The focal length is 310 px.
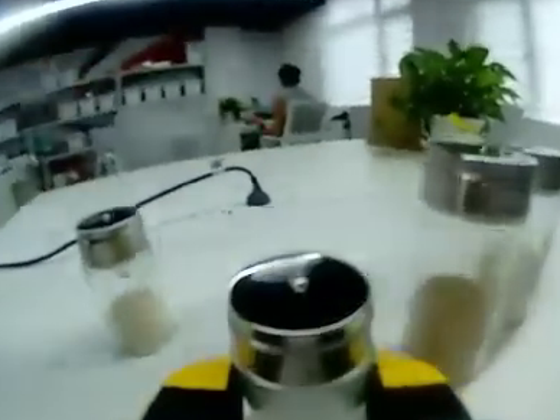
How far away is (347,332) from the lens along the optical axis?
7.1 cm

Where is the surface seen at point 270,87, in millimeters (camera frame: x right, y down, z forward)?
(-193, -2158, 5008)

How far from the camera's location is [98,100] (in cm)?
393.6

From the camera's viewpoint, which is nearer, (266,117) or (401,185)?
(401,185)

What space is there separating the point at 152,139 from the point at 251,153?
0.609 m

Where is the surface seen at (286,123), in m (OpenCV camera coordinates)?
(0.047, -0.723, 2.450)

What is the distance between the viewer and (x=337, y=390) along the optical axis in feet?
0.245

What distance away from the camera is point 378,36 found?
2.902 m

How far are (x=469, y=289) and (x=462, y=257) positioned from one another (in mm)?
16

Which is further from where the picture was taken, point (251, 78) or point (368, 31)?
point (251, 78)

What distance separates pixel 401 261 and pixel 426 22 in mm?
3022

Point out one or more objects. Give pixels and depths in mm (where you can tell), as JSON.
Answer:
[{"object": "upright seasoning bottle", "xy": [300, 324], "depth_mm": 71}, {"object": "white-powder bottle", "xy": [124, 285], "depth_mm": 153}, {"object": "black cable", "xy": [168, 194]}]

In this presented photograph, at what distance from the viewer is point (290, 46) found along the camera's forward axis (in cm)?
465.5

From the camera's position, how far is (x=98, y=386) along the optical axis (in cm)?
13.8

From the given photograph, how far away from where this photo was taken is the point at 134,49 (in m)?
4.053

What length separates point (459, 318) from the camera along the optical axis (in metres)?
0.111

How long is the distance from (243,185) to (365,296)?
0.509 metres

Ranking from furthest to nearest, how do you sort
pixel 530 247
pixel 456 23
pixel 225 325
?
pixel 456 23 > pixel 225 325 > pixel 530 247
